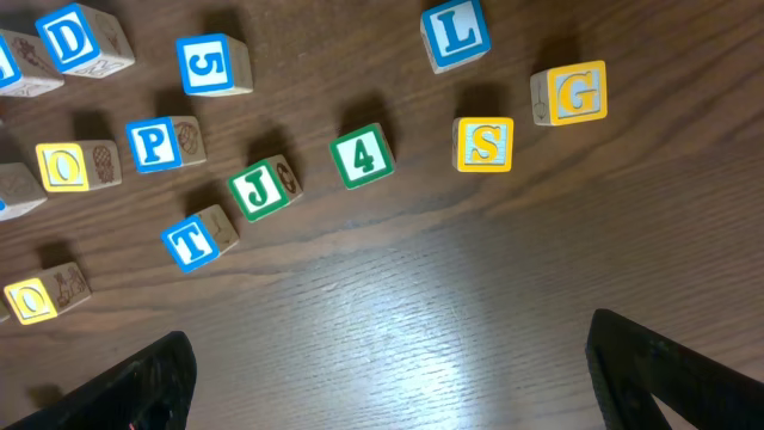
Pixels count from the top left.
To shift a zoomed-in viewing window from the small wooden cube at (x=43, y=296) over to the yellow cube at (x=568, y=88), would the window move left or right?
right
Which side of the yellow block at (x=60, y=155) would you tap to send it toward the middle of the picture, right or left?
left
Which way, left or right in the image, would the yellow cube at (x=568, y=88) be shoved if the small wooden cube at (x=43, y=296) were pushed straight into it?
right
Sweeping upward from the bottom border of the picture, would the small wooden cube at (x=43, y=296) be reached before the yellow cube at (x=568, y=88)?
yes
